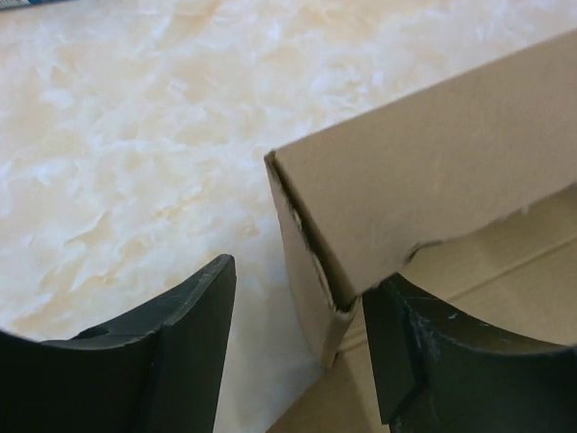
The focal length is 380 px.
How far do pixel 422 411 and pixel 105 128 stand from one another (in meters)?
0.233

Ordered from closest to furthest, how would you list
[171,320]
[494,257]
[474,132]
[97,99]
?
1. [171,320]
2. [474,132]
3. [494,257]
4. [97,99]

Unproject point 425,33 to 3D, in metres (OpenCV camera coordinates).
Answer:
(0.094, -0.126, 0.256)

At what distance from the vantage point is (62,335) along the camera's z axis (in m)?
0.181

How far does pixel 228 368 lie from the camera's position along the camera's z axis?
0.170 metres

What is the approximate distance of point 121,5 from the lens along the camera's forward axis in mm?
286

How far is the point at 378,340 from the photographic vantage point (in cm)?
11.5

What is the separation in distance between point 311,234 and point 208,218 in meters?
0.117

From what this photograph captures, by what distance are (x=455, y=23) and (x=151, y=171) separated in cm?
22.7

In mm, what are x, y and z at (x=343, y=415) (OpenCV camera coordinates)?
(23, 84, 159)

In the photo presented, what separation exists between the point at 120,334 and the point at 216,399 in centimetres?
5.7

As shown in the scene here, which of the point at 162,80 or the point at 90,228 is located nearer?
the point at 90,228

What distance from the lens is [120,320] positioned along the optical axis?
0.083 metres

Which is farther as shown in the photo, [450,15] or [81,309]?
[450,15]

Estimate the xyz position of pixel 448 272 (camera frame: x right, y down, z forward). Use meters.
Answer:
(0.078, 0.027, 0.183)

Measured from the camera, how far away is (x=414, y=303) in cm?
9.2

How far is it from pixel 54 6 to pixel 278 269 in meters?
0.276

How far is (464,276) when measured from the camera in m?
0.182

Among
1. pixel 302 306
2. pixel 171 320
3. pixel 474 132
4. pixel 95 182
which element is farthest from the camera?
pixel 95 182

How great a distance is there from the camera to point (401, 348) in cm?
8.9

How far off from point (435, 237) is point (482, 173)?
2.4cm

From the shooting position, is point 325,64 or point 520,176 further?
point 325,64

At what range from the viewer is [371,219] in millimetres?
94
